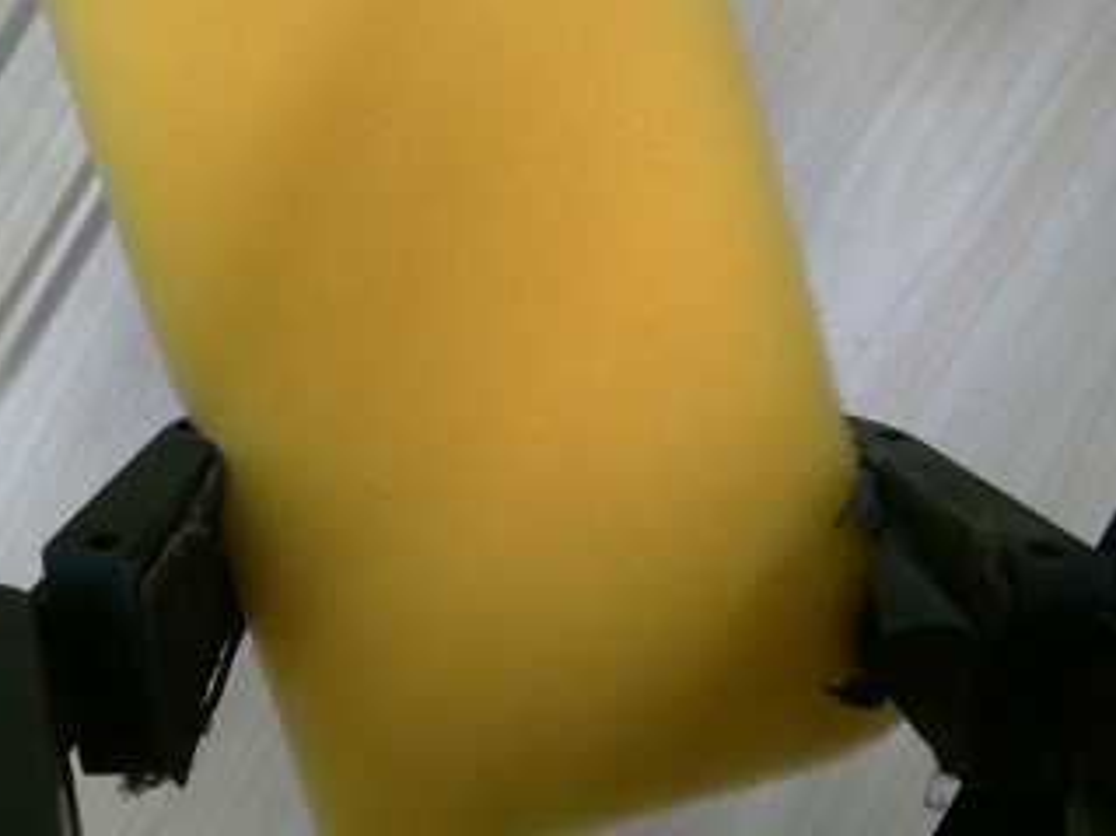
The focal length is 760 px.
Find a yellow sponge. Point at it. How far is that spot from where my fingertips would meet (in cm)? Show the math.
Where the fingertips would meet: at (526, 467), depth: about 11.4 cm
Yellow sponge: at (449, 211), depth: about 7.9 cm
Forward = object depth - fingertip depth = 7.9 - 11.4 = -3.5 cm
Right of the fingertips: about -1.1 cm
Down from the fingertips: about -2.9 cm
Straight-line distance = sqrt(forward^2 + right^2 + down^2) = sqrt((-3.5)^2 + (-1.1)^2 + (-2.9)^2) = 4.7 cm
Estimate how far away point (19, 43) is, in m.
0.157
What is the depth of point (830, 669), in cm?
8.4
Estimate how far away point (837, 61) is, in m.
0.154
